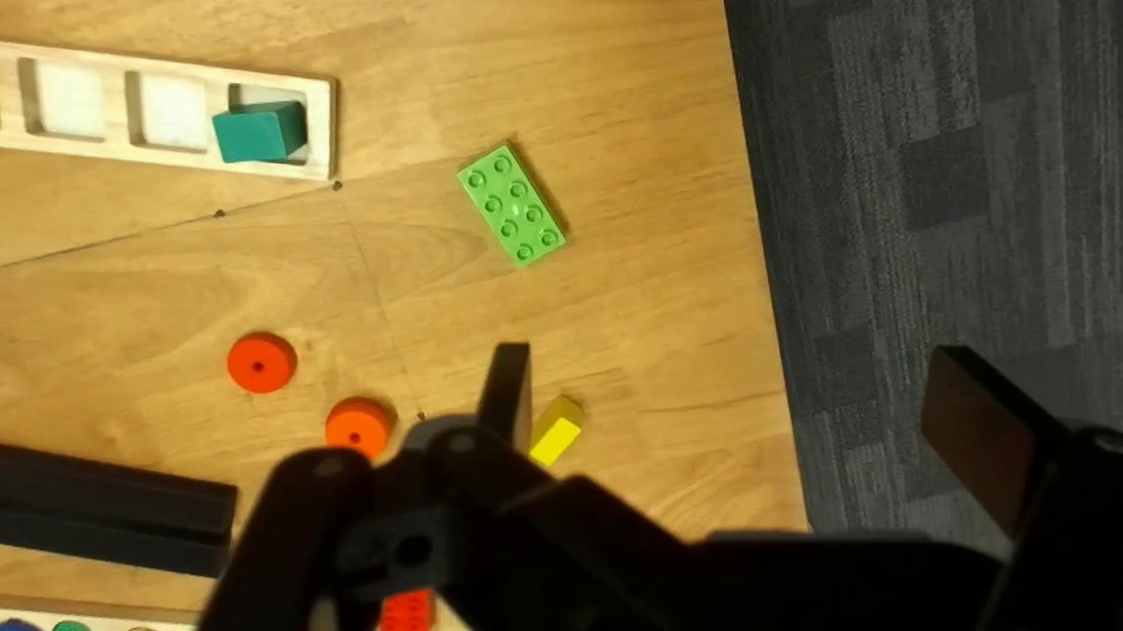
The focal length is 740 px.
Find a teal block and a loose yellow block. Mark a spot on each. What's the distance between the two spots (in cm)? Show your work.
Teal block: pixel (257, 134), depth ≈ 36.6 cm
Loose yellow block: pixel (558, 431), depth ≈ 44.5 cm
Difference in the image plane ≈ 21.9 cm
Depth difference = 44.5 − 36.6 = 7.9 cm
Distance = √(difference in the image plane² + depth difference²) = √(21.9² + 7.9²) = 23.3 cm
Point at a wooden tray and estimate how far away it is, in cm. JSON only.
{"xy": [116, 111], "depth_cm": 38.3}
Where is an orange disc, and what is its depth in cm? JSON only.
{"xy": [357, 421], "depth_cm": 44.2}
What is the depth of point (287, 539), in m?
0.09
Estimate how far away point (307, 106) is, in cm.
39.4
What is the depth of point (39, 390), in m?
0.45
